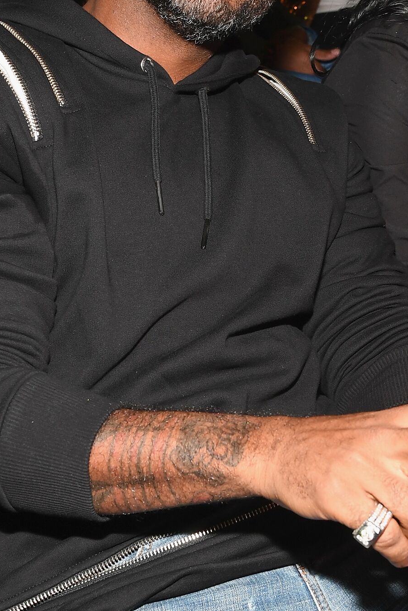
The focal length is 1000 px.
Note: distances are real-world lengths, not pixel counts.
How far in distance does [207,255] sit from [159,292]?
0.08m

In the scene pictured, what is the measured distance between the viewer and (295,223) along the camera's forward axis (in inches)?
51.5

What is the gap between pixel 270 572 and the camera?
1.19 meters

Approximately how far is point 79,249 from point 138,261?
7 cm

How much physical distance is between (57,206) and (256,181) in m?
0.27

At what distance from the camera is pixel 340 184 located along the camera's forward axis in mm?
1390

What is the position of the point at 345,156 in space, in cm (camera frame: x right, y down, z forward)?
(20, -21, 141)

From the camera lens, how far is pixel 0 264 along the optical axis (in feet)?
3.57

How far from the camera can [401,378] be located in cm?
128

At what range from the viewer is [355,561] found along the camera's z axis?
1.25 meters

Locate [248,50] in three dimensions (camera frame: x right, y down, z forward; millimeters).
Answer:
(117, -660, 2610)

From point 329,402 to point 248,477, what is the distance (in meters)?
0.41

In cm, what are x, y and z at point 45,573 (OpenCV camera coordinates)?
(-17, 29, 109)

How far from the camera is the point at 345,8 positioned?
6.28 ft

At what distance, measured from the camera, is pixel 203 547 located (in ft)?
3.76

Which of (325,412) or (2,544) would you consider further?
(325,412)

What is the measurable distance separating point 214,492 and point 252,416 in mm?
88

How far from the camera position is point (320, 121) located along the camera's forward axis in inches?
56.2

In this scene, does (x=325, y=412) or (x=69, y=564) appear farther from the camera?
(x=325, y=412)

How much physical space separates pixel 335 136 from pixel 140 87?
0.99 feet

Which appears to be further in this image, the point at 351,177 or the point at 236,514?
the point at 351,177
